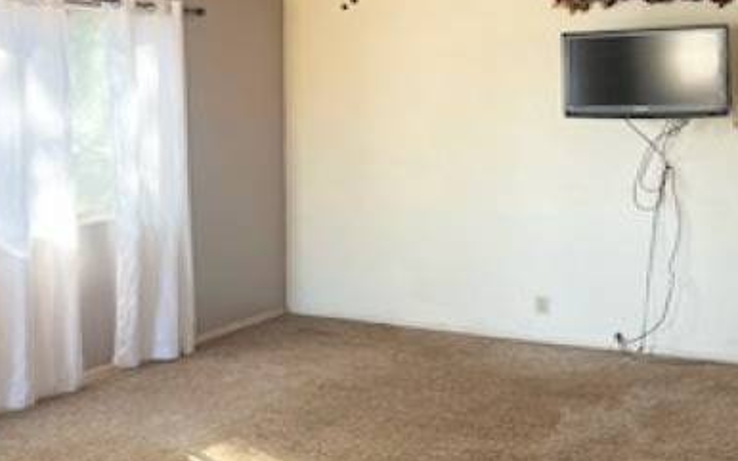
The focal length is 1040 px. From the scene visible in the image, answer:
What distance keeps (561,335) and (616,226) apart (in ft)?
2.48

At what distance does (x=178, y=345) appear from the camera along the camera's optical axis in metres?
6.01

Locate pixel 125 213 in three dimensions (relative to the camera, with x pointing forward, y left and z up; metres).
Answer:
(5.63, 1.34, 0.09)

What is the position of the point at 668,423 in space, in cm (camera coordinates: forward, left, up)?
(495, -135, -87)

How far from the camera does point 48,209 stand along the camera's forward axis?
511 cm

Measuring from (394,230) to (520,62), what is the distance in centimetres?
139

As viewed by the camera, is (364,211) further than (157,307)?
Yes

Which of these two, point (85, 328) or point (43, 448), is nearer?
point (43, 448)

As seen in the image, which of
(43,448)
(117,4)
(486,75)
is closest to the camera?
(43,448)

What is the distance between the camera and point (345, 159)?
7.02 m

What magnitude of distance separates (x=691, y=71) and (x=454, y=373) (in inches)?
81.4

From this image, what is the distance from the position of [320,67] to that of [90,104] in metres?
1.93

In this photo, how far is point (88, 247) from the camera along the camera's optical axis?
5.61 metres

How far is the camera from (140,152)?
5.72 meters

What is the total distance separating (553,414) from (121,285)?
94.0 inches

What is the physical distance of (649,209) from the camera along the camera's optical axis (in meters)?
6.16

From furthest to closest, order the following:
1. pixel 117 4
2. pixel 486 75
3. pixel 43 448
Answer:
pixel 486 75 → pixel 117 4 → pixel 43 448

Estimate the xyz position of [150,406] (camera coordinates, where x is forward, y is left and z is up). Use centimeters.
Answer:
(507, 107, -86)

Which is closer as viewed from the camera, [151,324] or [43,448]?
[43,448]

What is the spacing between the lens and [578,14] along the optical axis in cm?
617

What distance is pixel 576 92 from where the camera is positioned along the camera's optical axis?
19.8 ft

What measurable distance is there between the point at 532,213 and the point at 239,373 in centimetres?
207

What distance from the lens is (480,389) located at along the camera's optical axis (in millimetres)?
5469
